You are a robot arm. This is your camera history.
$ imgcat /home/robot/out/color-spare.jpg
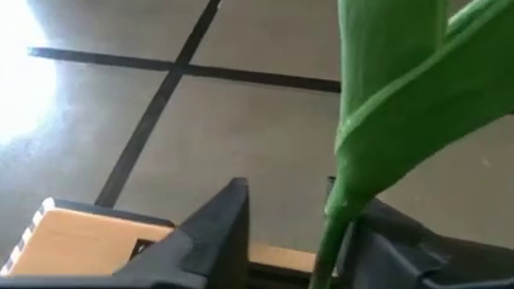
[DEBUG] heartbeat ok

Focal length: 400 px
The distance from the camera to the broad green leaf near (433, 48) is 0.07 metres.
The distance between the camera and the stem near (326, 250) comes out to 0.10 metres.
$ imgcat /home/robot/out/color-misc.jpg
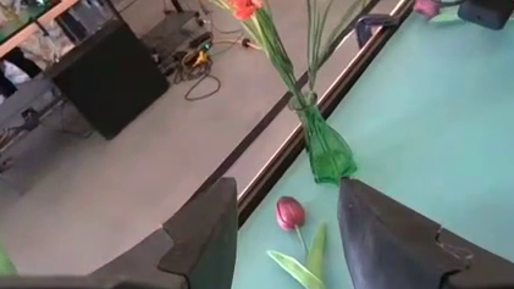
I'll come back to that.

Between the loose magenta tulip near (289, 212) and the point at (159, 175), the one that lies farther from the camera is the point at (159, 175).
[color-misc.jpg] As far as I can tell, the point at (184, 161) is 2.19 metres from the camera.
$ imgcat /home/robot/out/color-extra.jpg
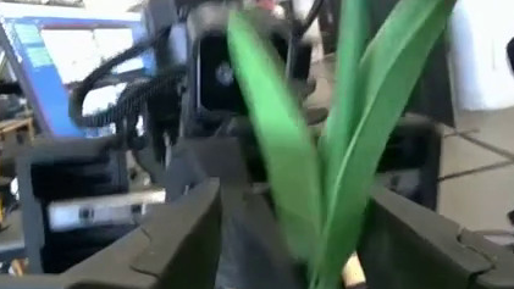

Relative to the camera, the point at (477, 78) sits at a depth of 3.99 metres.
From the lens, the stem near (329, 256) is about 0.10 metres away.
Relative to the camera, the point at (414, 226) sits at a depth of 0.08 metres.
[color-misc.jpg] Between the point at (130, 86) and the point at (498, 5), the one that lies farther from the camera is the point at (130, 86).
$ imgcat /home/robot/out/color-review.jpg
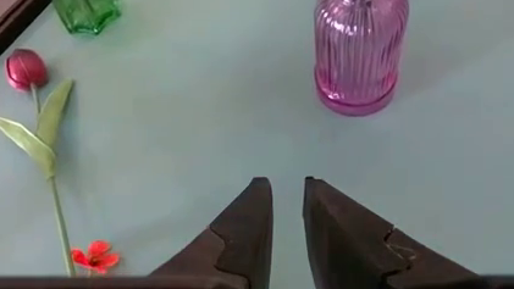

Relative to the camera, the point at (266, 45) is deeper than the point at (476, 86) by 0.05 metres.
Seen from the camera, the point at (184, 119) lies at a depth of 0.34 metres.
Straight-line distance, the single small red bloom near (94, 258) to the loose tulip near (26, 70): 0.19 metres.
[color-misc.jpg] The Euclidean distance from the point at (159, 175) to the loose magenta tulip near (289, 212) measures 1.81 metres.
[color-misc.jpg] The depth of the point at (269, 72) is 2.44 metres.
